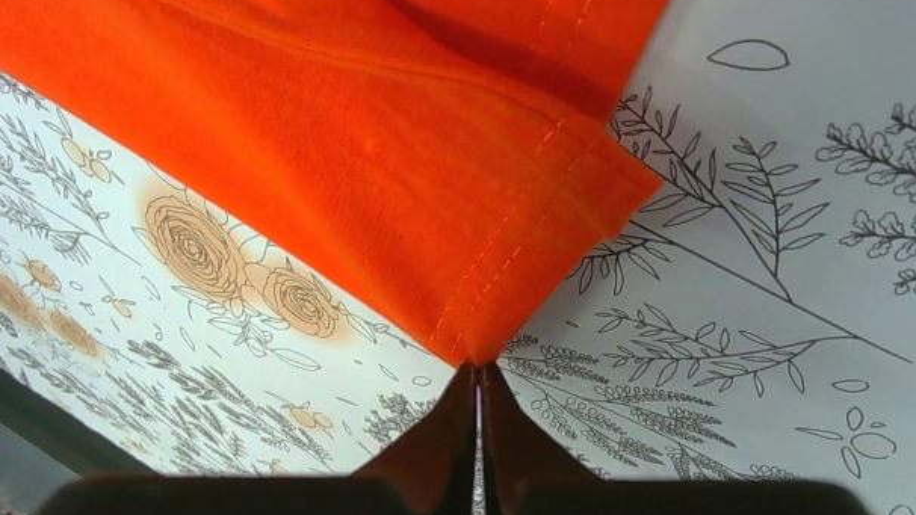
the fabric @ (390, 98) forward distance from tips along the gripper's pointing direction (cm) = 2.7
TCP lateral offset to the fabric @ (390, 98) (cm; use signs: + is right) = -1.8
